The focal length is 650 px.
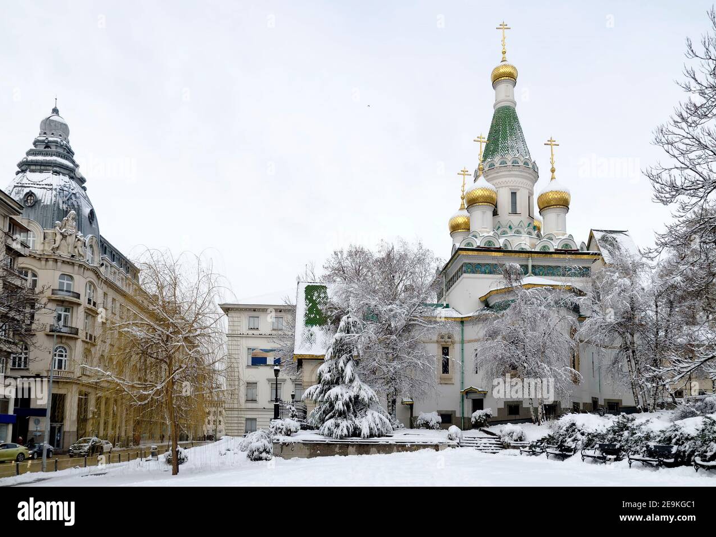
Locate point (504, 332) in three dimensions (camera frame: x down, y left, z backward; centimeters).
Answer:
(301, -694, -3086)

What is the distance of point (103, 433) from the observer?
46.6 m

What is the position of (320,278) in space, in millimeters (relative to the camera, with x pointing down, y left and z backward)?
(724, 2579, -45026)

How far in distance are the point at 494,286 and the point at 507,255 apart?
7.51ft

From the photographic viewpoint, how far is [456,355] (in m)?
38.5

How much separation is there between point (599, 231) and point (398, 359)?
1795 cm

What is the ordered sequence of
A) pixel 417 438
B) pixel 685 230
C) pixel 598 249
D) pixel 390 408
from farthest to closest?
pixel 598 249 > pixel 390 408 > pixel 417 438 > pixel 685 230

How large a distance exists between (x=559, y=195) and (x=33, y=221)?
34825 mm

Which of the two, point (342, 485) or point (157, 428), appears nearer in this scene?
point (342, 485)

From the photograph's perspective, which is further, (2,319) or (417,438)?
(417,438)

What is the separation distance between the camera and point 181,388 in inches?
756

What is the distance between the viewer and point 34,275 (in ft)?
145

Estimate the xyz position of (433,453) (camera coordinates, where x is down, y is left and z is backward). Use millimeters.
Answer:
(6458, -2623, -22709)

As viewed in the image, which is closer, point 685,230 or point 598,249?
point 685,230

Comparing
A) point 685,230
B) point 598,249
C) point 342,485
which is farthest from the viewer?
point 598,249

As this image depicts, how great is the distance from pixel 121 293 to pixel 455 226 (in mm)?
26077

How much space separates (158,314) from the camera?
1907 centimetres

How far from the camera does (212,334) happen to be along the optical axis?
19303mm

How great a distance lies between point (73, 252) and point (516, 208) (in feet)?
101

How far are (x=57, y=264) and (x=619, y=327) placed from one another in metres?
35.6

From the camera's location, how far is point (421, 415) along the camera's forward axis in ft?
114

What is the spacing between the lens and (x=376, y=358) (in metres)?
31.7

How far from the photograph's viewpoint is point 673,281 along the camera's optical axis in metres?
20.3
